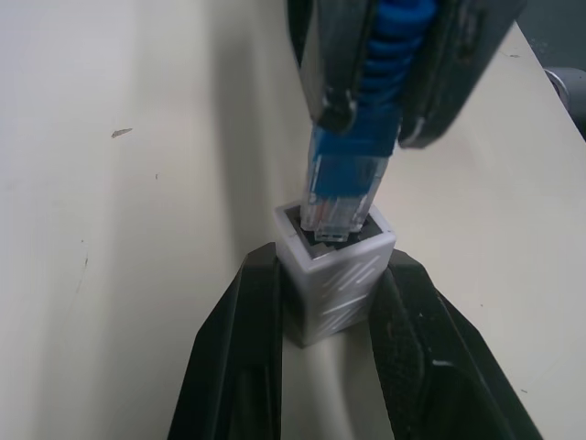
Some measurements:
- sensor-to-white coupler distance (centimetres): 7.0
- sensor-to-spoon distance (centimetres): not in view
